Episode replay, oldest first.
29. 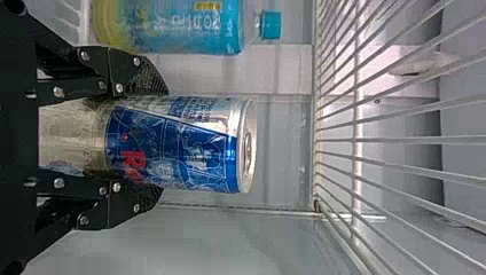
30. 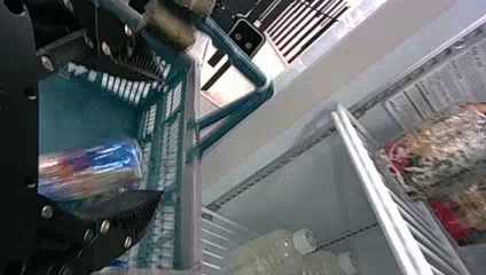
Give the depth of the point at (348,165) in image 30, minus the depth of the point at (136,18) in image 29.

11.6 centimeters

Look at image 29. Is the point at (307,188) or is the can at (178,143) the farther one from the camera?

The point at (307,188)

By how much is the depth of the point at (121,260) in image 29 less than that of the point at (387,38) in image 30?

3.8 centimeters

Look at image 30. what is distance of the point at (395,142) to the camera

24.7 centimeters

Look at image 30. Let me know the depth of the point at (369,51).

26.0 centimeters

